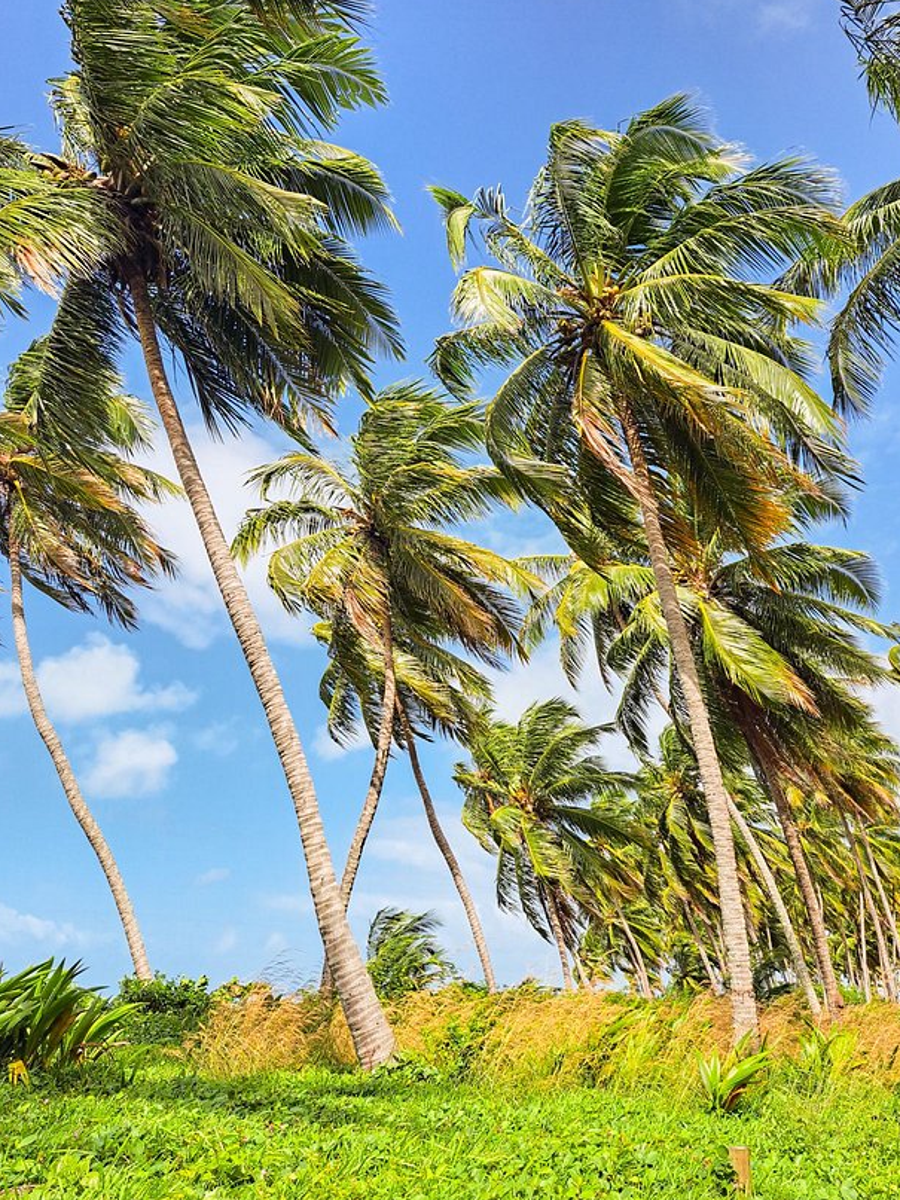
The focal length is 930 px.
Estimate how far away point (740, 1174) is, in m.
5.582
